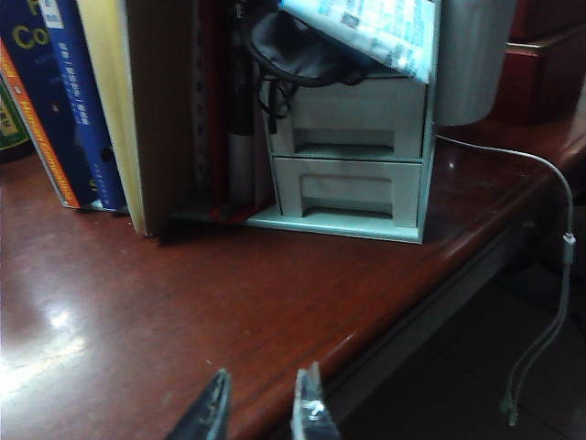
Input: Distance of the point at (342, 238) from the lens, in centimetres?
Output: 34.9cm
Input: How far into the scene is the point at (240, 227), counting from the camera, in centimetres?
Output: 37.6cm
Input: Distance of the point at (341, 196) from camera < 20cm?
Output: no
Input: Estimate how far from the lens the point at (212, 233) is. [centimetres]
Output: 37.4cm
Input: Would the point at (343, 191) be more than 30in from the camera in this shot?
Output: no
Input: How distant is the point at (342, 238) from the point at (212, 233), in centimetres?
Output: 11.7cm
